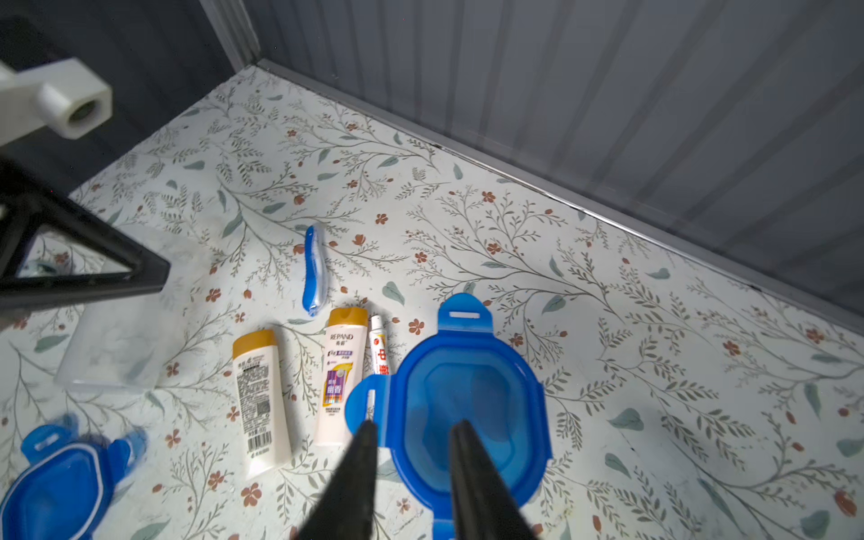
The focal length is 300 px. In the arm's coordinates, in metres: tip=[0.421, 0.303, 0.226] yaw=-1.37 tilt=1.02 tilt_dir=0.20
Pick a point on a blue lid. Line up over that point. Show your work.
Blue lid: at (463, 377)
Where the gripper would land: (418, 448)
Gap right in the image ≈ 0.025 m
Gap up in the image ≈ 0.034 m
Image right, in the arm's axes = (cos(yaw), sin(yaw)) = (cos(-1.37), sin(-1.37)) = (0.199, -0.980)
Image up, in the arm's axes = (-sin(yaw), cos(yaw)) = (0.980, 0.199)
Move = gap right * image right + gap up * image up = 0.025 * (0.199, -0.980) + 0.034 * (0.980, 0.199) = (0.038, -0.018) m
Goal = tip + move = (0.421, 0.303) + (0.038, -0.018) = (0.459, 0.285) m
Distance to move = sqrt(0.038^2 + (-0.018)^2) = 0.042 m
Lined up before moving (within 0.02 m)? 0.042 >= 0.02, so no
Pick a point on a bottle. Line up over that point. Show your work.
Bottle: at (346, 329)
Where the gripper would land: (418, 448)
Gap right in the image ≈ -0.072 m
Gap up in the image ≈ 0.102 m
Image right, in the arm's axes = (cos(yaw), sin(yaw)) = (cos(-1.37), sin(-1.37)) = (0.199, -0.980)
Image up, in the arm's axes = (-sin(yaw), cos(yaw)) = (0.980, 0.199)
Move = gap right * image right + gap up * image up = -0.072 * (0.199, -0.980) + 0.102 * (0.980, 0.199) = (0.086, 0.091) m
Goal = tip + move = (0.421, 0.303) + (0.086, 0.091) = (0.507, 0.394) m
Distance to move = sqrt(0.086^2 + 0.091^2) = 0.125 m
Lined up before moving (within 0.02 m)? 0.125 >= 0.02, so no
